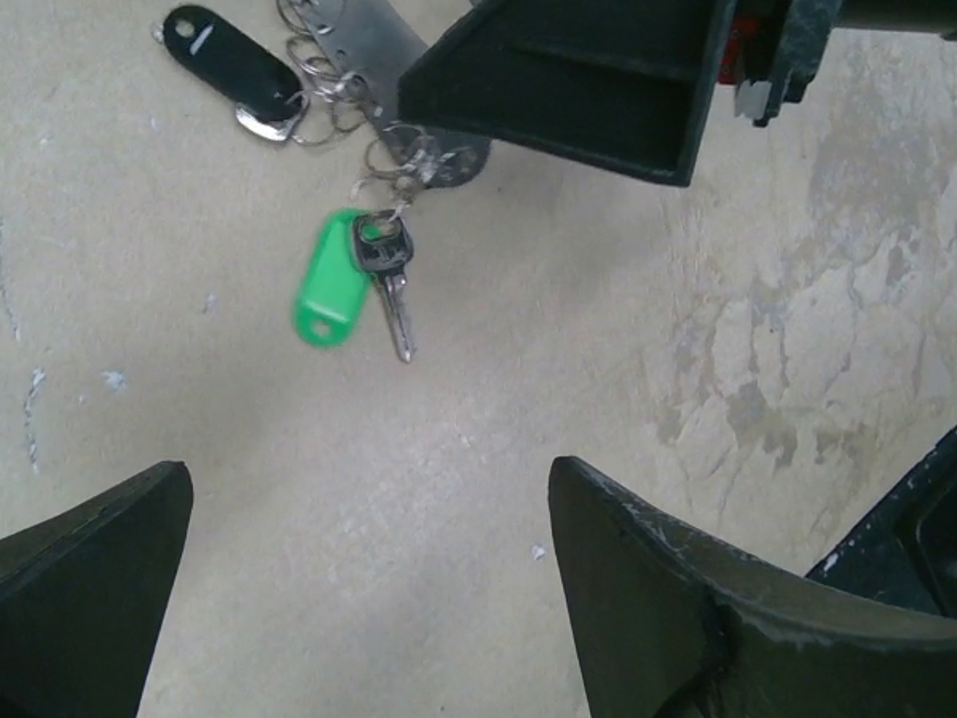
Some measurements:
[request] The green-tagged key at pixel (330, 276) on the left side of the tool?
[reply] Yes
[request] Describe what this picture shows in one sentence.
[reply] A set of metal rings with a key, a green tag and a black tag attached to a grey strip lies on a worn, pale surface, with dark gripper parts around the edges.
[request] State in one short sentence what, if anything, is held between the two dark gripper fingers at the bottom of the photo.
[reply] Nothing is held between the two fingers at the bottom.
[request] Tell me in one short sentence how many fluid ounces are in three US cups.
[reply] Three US cups contain 24 US fluid ounces.
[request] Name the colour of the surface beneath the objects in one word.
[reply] Beige
